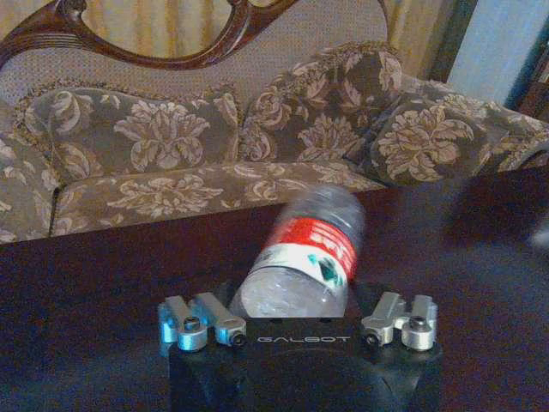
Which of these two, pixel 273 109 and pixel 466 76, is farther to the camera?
pixel 466 76

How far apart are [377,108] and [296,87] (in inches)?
15.19

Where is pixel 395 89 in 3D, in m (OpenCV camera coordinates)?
(0.513, -0.519, 1.446)

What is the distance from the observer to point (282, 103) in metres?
1.286

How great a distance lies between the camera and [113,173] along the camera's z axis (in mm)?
1082

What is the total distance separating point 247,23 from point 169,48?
58.4 cm

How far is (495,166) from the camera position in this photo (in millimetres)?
1089

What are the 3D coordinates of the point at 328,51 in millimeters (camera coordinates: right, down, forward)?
(206, -636, 1341)

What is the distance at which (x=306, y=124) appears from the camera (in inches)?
52.52

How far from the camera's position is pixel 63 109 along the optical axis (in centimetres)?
97.5

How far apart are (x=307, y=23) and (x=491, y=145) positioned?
86.9 centimetres

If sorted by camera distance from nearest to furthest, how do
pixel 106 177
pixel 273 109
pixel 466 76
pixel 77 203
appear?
pixel 77 203
pixel 106 177
pixel 273 109
pixel 466 76

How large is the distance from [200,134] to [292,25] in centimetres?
63.6

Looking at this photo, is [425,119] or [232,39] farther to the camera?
[232,39]

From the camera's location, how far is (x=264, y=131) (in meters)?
1.295

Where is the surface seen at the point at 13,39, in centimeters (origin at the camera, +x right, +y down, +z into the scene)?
(-83.2, -54.2, 106.0)

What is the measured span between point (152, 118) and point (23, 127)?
14.19 inches

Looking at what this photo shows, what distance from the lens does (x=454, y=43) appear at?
2282 millimetres

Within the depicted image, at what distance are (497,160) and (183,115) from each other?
106.8 centimetres

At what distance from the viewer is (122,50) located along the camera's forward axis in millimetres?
1231

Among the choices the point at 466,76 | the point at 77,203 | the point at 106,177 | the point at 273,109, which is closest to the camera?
the point at 77,203

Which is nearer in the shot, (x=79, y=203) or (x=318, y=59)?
(x=79, y=203)

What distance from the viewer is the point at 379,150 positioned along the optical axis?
1228mm
